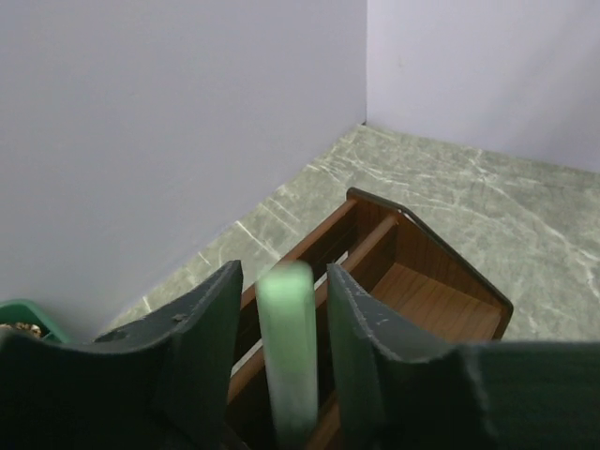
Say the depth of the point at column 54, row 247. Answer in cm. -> Roughly 31.9 cm from the viewpoint.
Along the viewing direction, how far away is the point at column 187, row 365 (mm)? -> 75 mm from the camera.
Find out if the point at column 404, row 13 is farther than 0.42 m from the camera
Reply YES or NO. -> YES
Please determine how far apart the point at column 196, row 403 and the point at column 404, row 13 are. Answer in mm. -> That's roughly 626 mm.
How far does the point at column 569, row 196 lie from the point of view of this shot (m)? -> 0.461 m or so.
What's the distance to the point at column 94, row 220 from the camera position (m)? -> Roughly 0.339 m from the viewpoint.
